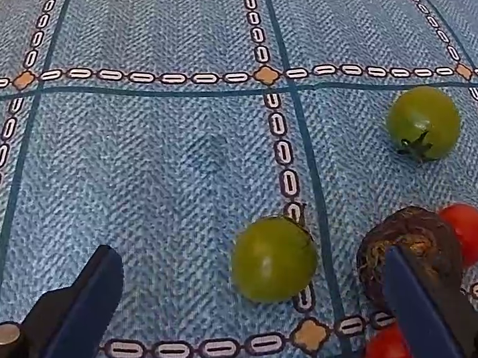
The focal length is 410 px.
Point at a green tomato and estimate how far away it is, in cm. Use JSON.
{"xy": [273, 264], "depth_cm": 12.5}
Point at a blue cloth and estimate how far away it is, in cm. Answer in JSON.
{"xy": [41, 89], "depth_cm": 18.4}
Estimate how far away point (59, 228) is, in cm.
14.4
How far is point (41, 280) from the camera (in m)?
0.129
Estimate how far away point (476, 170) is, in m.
0.185
